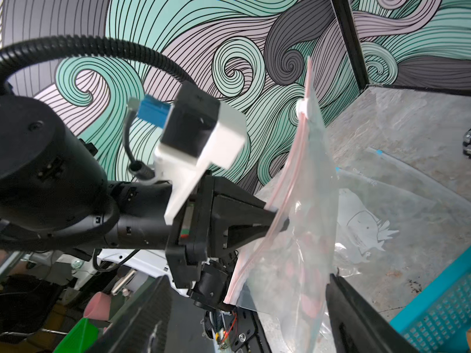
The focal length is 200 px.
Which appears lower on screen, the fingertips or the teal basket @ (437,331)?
The teal basket @ (437,331)
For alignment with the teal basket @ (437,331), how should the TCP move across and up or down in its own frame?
251 millimeters to the right, 208 millimeters down
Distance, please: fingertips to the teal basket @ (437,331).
About 338 millimeters
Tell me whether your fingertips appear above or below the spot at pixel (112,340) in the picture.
Above
